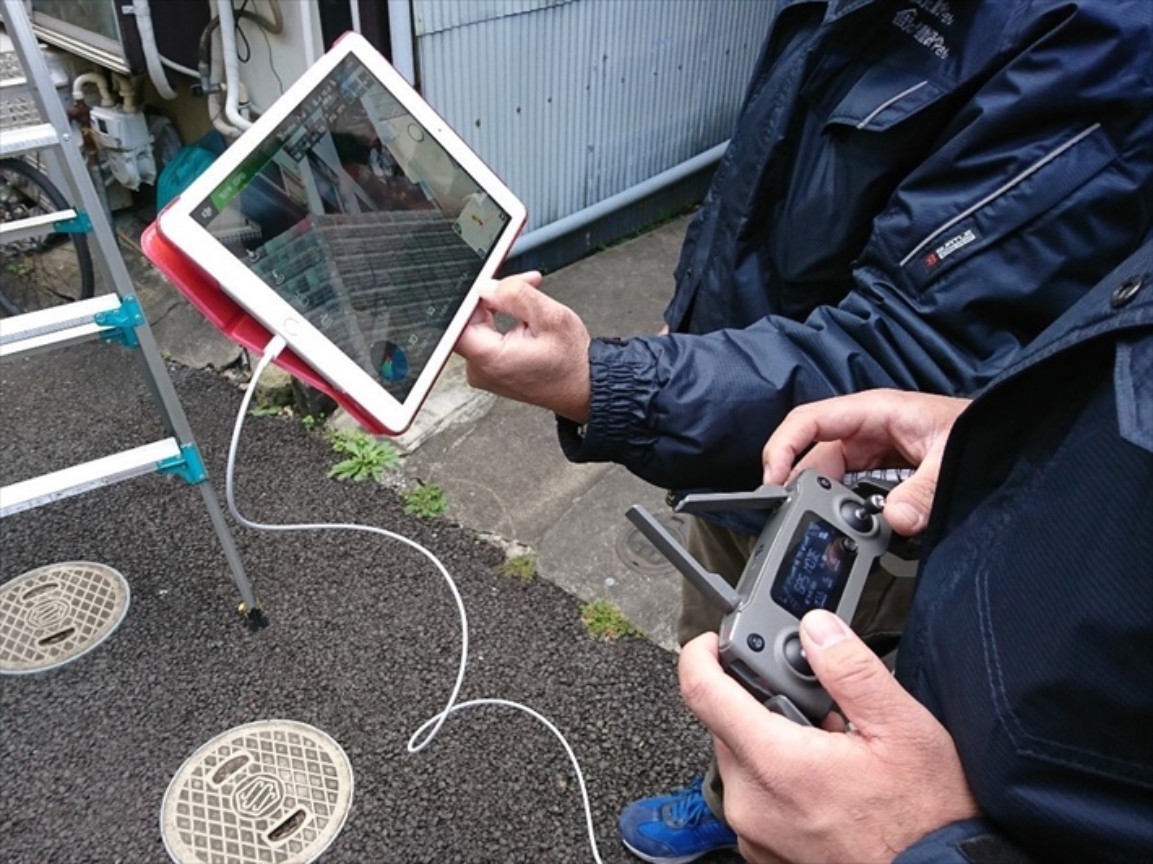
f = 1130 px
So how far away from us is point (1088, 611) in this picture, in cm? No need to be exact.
Around 49cm

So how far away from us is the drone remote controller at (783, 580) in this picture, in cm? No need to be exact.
Around 65cm

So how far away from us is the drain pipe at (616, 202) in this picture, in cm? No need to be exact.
Around 207cm

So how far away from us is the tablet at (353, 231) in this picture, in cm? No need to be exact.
Around 82cm

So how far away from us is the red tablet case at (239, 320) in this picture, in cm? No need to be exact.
Around 76cm

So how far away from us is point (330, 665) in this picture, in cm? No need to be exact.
Around 130cm

